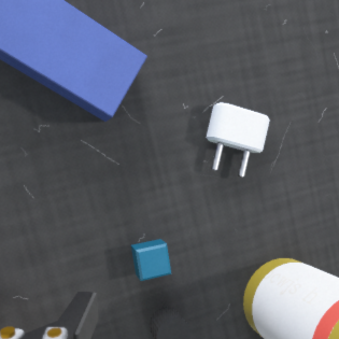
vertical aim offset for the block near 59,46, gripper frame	9.1 cm up
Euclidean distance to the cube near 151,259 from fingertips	10.9 cm
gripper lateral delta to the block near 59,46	8.7 cm left
